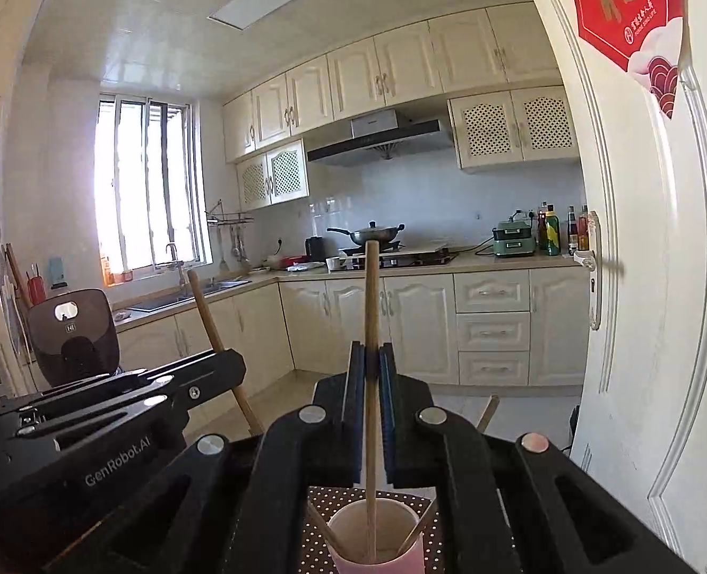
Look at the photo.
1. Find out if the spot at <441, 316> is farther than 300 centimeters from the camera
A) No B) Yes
A) No
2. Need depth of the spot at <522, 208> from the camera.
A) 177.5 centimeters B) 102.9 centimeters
A) 177.5 centimeters
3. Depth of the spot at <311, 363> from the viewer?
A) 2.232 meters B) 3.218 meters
A) 2.232 meters
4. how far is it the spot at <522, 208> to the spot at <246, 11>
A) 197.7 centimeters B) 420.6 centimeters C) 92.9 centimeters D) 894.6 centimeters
A) 197.7 centimeters
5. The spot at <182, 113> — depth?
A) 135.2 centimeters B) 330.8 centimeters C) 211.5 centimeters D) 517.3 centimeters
C) 211.5 centimeters
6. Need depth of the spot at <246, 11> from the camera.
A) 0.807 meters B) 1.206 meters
B) 1.206 meters
